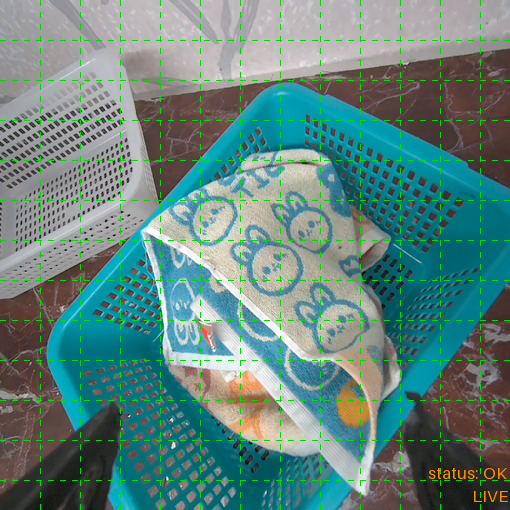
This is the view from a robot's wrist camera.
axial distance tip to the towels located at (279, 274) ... 16cm
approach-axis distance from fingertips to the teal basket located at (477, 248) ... 14cm
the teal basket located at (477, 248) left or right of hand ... right
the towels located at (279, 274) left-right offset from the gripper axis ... right by 2cm
